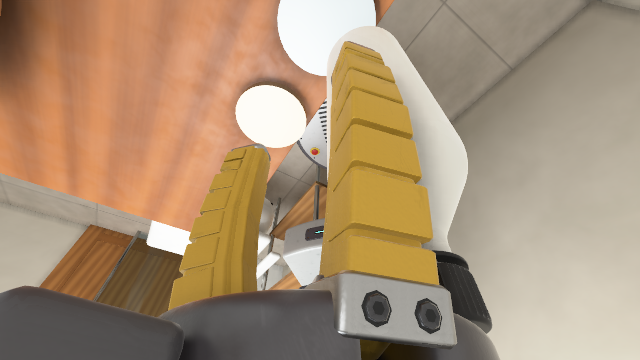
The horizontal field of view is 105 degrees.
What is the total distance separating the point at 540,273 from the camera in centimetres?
78.1

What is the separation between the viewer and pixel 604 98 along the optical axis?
821 mm

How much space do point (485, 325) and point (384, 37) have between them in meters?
0.162

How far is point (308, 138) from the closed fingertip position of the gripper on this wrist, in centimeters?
105.6

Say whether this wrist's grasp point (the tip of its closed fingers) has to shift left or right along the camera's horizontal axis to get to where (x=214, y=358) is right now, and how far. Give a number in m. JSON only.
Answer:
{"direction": "left", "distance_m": 0.016}

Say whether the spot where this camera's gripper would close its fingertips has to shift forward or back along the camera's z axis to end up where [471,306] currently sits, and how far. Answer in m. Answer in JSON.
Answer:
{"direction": "back", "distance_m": 0.079}

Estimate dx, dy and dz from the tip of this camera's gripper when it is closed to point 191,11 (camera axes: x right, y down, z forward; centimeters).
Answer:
(-16.7, -19.8, 18.0)

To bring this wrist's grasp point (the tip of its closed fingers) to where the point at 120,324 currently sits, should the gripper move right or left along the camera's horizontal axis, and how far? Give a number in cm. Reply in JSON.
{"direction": "left", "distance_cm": 2.7}

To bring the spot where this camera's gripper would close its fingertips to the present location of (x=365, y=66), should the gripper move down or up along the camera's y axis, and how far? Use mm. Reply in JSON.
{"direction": "up", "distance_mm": 18}

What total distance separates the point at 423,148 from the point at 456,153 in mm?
15

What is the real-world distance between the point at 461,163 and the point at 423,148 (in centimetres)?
1.8

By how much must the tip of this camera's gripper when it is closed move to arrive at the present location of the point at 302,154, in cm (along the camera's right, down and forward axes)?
(-11.1, -14.1, 142.4)

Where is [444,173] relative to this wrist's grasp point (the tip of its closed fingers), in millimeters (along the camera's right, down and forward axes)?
(42, 17, -54)

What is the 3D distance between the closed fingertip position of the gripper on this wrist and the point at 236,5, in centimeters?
28.7

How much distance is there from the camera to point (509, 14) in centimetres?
102.5

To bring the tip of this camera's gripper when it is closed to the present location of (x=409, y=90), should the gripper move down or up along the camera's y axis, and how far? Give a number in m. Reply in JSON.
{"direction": "up", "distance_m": 0.019}

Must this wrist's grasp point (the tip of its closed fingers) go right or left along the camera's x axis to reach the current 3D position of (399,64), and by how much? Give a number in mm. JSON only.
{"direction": "right", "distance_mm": 40}

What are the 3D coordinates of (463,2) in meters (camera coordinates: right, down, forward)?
(0.576, -0.712, 1.000)

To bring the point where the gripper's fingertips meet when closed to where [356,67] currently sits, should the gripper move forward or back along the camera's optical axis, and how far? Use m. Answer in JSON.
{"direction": "back", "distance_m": 0.061}

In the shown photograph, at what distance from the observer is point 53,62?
37.0cm
